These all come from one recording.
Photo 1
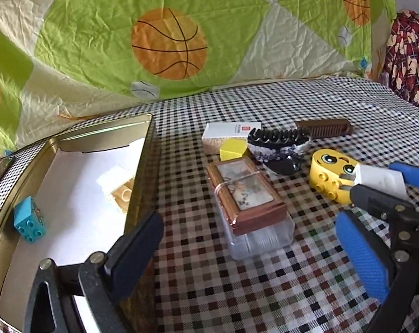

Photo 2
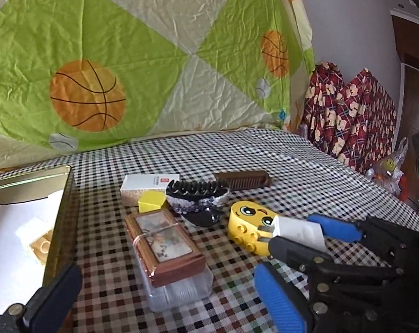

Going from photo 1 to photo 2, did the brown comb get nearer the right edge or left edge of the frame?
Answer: Left edge
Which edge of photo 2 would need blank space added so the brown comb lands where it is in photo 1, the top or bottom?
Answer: Bottom
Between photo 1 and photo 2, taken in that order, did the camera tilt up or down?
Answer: Up
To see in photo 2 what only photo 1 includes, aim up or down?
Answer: Down
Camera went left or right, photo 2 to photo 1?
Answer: Left
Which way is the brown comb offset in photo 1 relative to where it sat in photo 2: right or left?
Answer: Right
